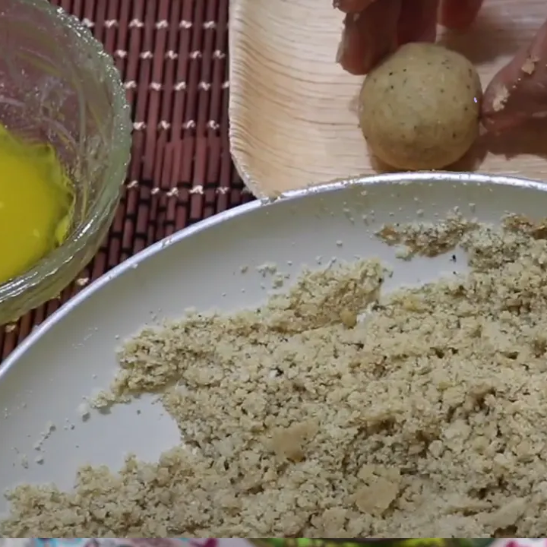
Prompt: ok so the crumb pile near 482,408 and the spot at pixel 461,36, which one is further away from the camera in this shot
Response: The spot at pixel 461,36

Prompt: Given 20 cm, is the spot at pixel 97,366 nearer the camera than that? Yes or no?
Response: No

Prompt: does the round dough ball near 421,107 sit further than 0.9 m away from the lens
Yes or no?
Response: No

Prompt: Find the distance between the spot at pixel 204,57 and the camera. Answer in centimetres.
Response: 43.1 cm

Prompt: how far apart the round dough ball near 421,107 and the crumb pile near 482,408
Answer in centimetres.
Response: 9.8 cm

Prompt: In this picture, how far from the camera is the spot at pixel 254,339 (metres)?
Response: 0.366 m

